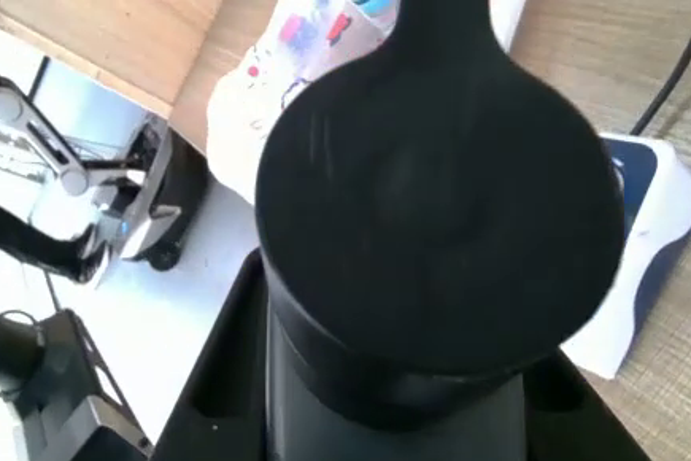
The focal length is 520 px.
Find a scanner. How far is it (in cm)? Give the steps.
Location: (652, 239)
Endpoints: (620, 367), (659, 139)
Apparent span = sqrt((659 - 620)^2 + (367 - 139)^2) = 231 px
True span ≈ 11.3 cm
Depth = focal length * true span / apparent span = 520 * 11.3 / 231 = 25.4 cm
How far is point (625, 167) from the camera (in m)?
0.23
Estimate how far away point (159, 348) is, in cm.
191.5
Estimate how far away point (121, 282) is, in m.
2.32
